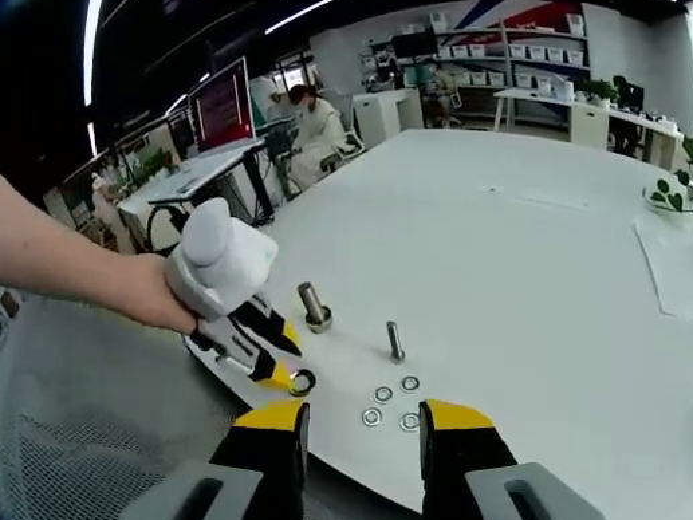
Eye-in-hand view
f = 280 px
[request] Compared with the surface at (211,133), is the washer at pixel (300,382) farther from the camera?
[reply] no
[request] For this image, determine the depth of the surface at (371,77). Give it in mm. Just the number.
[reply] 4413
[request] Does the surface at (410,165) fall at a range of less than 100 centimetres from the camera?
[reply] yes
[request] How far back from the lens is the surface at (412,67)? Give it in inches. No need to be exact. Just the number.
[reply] 139
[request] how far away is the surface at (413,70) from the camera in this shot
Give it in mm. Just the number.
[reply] 3540
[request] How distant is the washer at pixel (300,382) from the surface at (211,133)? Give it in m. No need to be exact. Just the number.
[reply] 0.80
